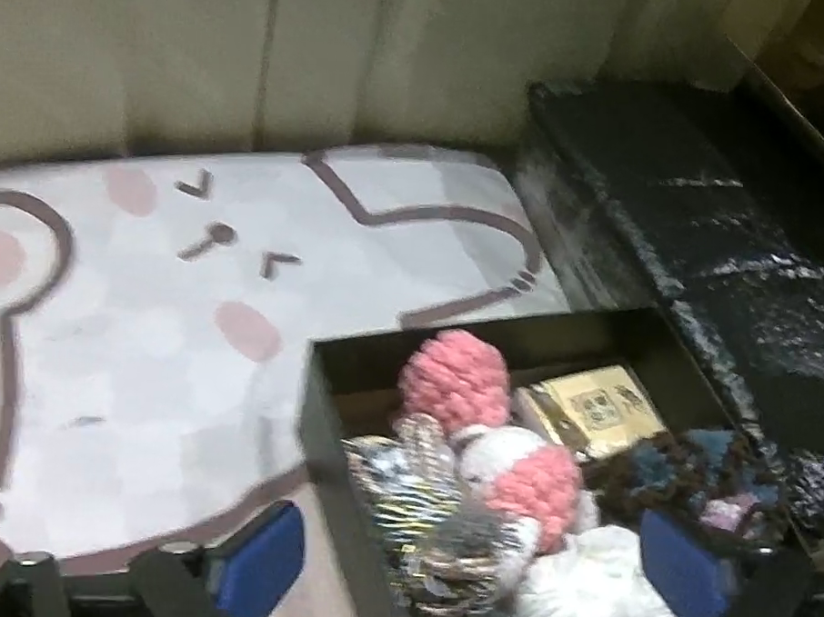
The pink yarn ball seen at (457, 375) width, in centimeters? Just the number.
5.1
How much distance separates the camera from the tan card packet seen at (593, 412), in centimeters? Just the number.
36.0
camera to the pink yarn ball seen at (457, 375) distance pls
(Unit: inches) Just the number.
11.8
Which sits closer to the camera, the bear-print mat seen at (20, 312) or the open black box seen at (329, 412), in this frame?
open black box
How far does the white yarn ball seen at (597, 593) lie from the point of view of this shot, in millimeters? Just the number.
239
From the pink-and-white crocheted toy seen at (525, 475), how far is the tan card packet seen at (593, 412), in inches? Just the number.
4.0
